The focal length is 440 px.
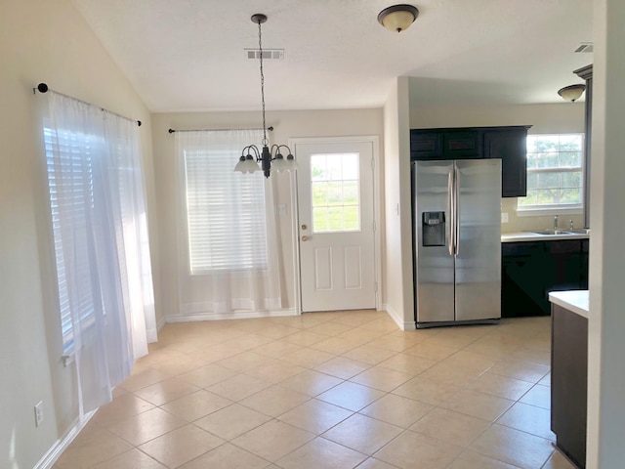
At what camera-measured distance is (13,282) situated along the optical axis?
223cm

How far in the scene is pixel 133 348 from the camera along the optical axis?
375 cm

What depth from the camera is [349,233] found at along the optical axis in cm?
530

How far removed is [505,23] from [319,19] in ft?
4.82

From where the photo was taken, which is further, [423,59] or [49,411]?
[423,59]

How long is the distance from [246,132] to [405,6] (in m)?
2.43

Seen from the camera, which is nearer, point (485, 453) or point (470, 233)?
point (485, 453)

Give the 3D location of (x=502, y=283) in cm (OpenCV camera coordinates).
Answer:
(210, 54, 486)

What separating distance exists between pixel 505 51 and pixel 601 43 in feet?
7.94

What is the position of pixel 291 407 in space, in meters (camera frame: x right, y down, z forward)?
(-0.15, 1.20, 3.04)

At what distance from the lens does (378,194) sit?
17.2ft

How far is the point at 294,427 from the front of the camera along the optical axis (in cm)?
278

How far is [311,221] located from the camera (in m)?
5.26

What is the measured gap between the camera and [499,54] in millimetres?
3959

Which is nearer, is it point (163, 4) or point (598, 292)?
point (598, 292)

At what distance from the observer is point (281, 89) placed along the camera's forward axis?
4559 mm

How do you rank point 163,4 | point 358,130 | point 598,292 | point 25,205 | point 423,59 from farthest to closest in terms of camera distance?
point 358,130 > point 423,59 > point 163,4 > point 25,205 > point 598,292

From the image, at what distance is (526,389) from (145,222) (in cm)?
356

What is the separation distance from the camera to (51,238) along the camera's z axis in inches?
103

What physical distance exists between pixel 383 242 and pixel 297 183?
126 centimetres

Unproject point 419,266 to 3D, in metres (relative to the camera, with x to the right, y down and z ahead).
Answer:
(1.10, 0.33, 4.54)

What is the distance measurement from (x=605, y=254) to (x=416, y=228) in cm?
276

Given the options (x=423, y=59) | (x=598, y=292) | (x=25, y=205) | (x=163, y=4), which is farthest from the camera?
(x=423, y=59)
